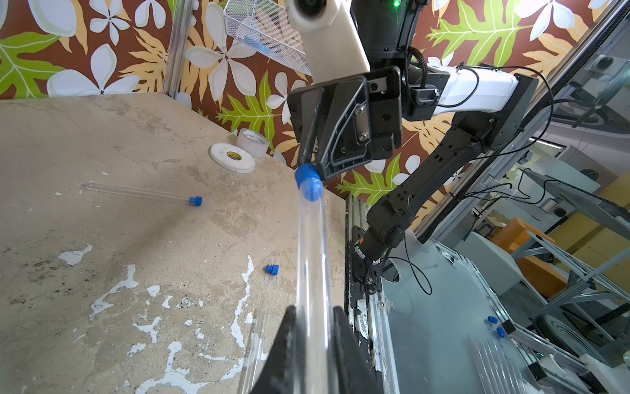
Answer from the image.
- If the test tube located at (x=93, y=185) started tipping sideways toward the white tape roll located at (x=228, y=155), which side of the test tube, left or right as the camera sees it, would need a brace?
- Right
- Which way would a fan aimed from the white tape roll at the test tube push the air, left or right as seen by the camera?
- Left
- A shout from the camera bounces off each object. Which of the blue stopper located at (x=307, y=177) or the test tube sends its echo back quicker?
- The blue stopper
